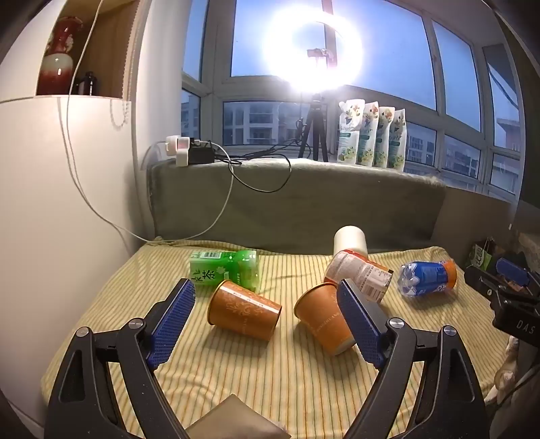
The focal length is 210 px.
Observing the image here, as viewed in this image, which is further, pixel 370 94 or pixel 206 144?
pixel 370 94

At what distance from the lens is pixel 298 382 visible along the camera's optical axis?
189mm

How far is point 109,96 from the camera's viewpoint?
0.348m

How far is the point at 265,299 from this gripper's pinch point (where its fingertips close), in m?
0.143

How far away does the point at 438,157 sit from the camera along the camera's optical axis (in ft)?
3.569

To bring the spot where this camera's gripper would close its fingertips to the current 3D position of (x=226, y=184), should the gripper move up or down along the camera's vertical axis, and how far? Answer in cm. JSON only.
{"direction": "up", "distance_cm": 12.7}

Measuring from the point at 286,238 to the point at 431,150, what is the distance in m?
1.448

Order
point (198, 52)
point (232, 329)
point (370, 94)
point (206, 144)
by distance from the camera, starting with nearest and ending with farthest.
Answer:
point (232, 329), point (206, 144), point (198, 52), point (370, 94)

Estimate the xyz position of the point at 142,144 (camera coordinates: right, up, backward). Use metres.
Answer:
(-0.349, 0.226, -0.480)

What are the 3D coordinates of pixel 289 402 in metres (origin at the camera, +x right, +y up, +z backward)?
(0.026, -0.193, -0.165)

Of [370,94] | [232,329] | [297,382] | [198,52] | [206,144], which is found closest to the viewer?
[297,382]

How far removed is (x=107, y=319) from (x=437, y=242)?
0.868m

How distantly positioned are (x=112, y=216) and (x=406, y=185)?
742 mm

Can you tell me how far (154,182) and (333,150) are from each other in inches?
41.17

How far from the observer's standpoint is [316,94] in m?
0.487

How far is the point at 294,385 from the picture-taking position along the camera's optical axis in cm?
18.6

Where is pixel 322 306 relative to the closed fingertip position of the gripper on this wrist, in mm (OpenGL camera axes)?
(69, -65, -106)

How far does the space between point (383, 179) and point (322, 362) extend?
43.2cm

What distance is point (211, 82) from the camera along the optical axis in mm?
972

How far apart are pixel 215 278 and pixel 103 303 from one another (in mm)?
224

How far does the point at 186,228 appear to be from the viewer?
51.4 cm

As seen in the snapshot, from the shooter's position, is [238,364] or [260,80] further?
[260,80]

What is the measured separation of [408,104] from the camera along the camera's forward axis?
99.2 cm

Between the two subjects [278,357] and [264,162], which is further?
[264,162]

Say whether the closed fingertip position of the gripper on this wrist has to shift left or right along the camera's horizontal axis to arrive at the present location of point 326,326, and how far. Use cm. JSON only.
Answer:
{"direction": "right", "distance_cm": 7.1}

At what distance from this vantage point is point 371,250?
1.629 ft

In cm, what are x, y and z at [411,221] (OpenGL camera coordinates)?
(41.0, 1.0, -48.6)
